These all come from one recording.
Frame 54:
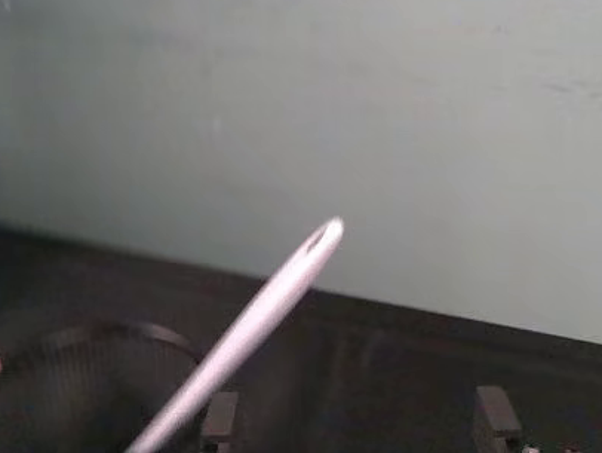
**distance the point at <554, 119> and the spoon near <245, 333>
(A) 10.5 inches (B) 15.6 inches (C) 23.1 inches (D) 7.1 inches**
C

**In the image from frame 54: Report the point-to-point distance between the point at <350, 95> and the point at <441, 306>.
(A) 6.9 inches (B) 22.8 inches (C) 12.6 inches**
C

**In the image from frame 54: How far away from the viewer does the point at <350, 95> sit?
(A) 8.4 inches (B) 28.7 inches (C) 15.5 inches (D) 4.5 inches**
B

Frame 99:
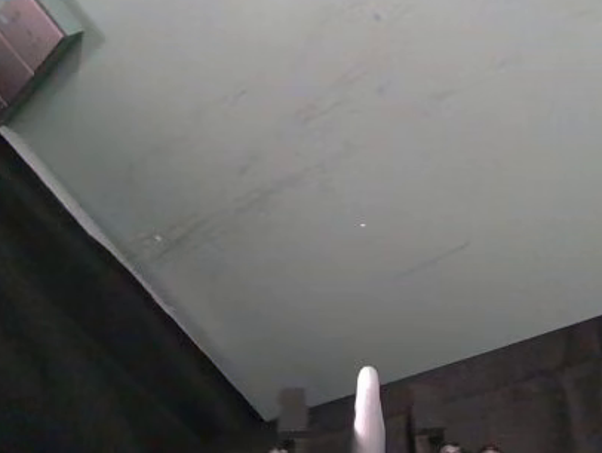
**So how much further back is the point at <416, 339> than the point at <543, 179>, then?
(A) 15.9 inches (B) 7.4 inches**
B

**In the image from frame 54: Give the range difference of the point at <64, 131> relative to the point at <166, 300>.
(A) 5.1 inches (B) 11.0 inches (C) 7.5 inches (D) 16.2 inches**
D

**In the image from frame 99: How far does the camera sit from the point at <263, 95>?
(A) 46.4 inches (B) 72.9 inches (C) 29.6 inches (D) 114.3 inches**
C

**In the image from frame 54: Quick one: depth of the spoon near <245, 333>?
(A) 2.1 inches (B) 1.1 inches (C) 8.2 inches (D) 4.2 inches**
C

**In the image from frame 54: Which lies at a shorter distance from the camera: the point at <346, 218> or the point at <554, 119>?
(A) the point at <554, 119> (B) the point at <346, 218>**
A

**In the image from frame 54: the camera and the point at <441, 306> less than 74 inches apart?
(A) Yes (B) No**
A

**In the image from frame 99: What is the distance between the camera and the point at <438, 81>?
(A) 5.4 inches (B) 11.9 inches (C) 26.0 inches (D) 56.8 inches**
C

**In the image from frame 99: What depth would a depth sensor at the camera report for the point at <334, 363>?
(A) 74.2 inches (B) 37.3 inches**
B

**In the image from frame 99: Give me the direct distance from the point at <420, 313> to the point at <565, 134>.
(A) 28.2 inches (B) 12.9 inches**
B

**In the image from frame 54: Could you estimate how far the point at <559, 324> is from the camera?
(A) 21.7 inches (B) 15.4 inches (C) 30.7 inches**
C

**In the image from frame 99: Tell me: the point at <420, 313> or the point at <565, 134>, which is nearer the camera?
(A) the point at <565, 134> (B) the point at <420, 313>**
A

